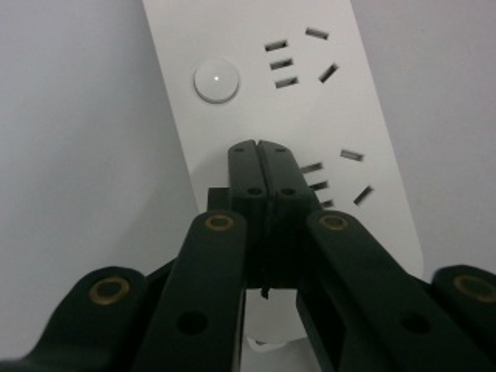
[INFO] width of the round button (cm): 1.5
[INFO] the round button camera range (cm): 11.0
